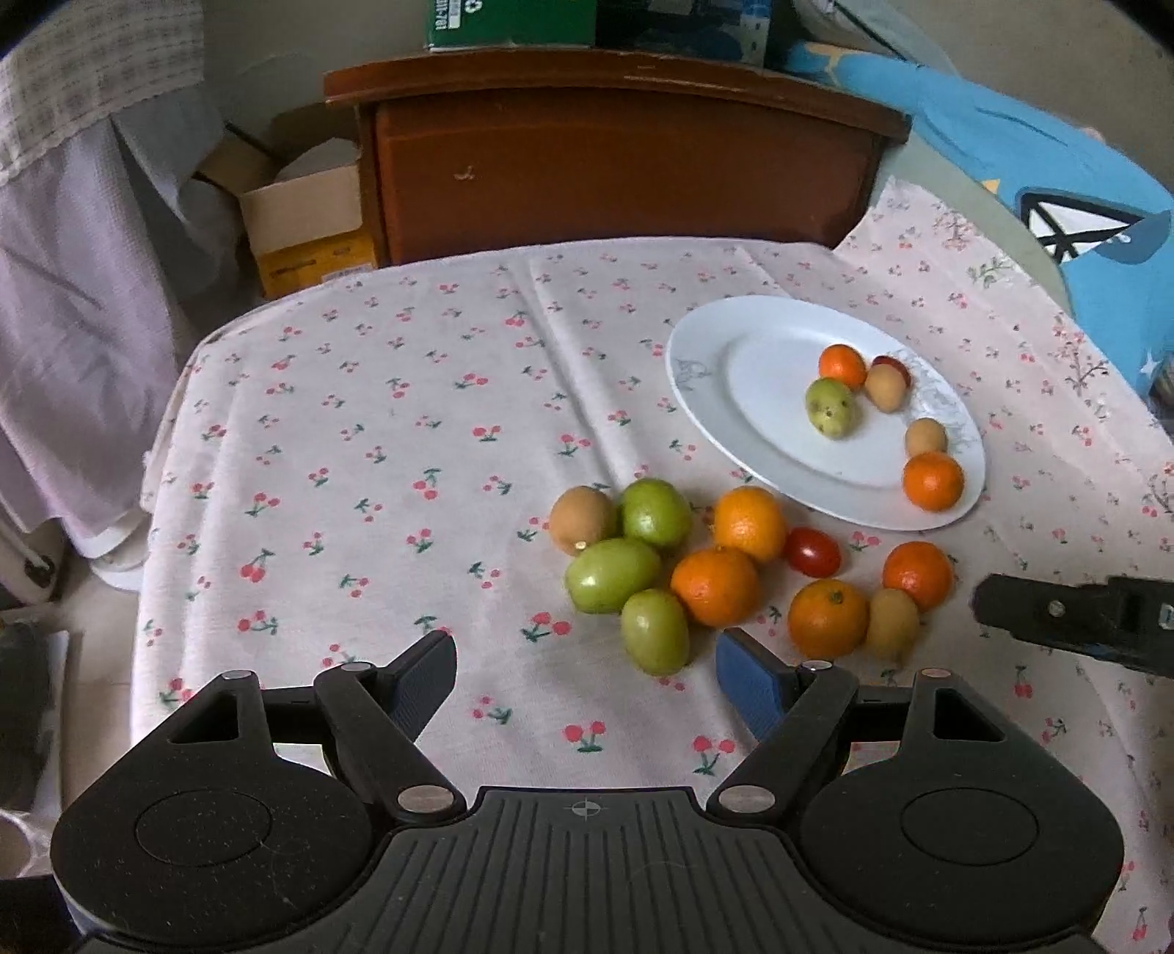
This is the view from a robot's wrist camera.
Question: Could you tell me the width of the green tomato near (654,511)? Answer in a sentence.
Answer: The width across the green tomato near (654,511) works out to 2.8cm.

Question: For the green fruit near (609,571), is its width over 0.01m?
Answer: yes

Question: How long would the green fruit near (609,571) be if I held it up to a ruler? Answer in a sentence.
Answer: The actual length of the green fruit near (609,571) is close to 3.4cm.

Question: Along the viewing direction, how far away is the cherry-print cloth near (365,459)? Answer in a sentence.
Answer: The cherry-print cloth near (365,459) appears at a camera distance of 25.0cm.

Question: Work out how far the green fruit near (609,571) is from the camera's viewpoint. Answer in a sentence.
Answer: The green fruit near (609,571) has a depth from the camera of 19.3cm.

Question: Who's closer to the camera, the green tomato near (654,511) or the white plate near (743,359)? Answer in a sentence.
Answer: Measured from the camera, the closer of the green tomato near (654,511) and the white plate near (743,359) is the green tomato.

